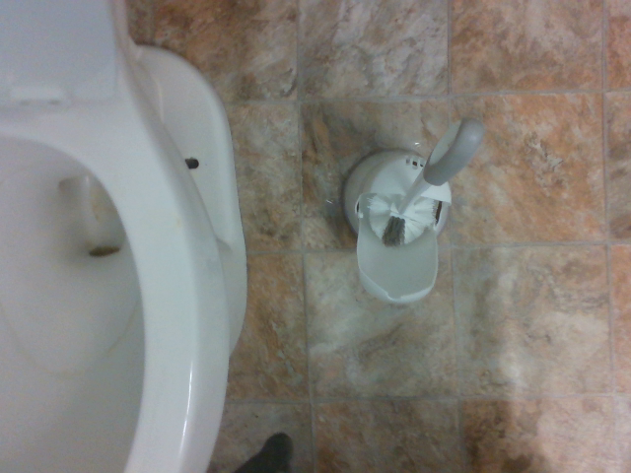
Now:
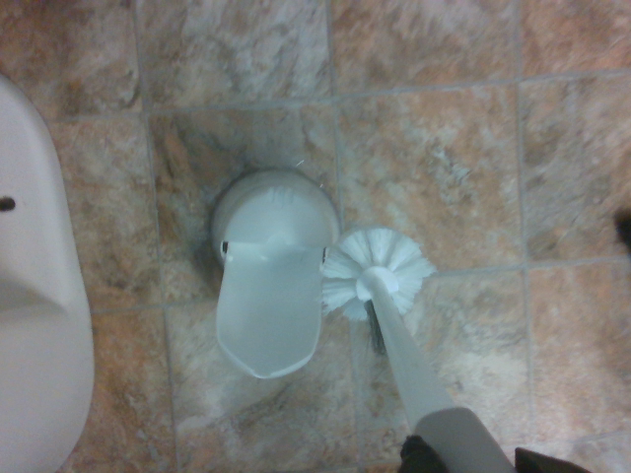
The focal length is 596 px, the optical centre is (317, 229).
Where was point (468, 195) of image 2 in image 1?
[560, 180]
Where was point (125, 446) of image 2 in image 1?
[263, 363]
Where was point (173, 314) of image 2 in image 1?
[308, 261]
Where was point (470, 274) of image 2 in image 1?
[556, 246]
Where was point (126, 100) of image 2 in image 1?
[285, 90]
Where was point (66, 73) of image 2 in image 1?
[243, 68]
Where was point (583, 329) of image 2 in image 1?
out of view
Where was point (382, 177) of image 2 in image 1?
[486, 161]
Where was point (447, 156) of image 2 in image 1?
[542, 147]
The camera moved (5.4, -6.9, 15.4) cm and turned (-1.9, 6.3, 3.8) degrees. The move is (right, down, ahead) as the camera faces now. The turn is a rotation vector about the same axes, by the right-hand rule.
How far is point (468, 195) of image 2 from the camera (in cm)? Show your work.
In image 1: (560, 180)
Lens distortion: small
Without the rotation = (560, 180) rotated by (1.9, -6.3, -3.8) degrees = (483, 149)
Shift in y = 149 - 195 = -46 px
Pixels from centre = 149 - 229 = -80 px
Depth = (focal length * move down - pixels from centre * move ahead) / shift = (596 * (-6.9) - (-80) * 15.4) / (-46) = (-4112.4 - (-1232)) / (-46) = -2880.4 / (-46) = 62.6 cm
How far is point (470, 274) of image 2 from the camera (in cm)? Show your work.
In image 1: (556, 246)
Lens distortion: small
Without the rotation = (556, 246) rotated by (1.9, -6.3, -3.8) degrees = (483, 213)
Shift in y = 213 - 274 = -61 px
Pixels from centre = 213 - 229 = -16 px
Depth = (focal length * move down - pixels from centre * move ahead) / shift = (596 * (-6.9) - (-16) * 15.4) / (-61) = (-4112.4 - (-246.4)) / (-61) = -3866 / (-61) = 63.4 cm
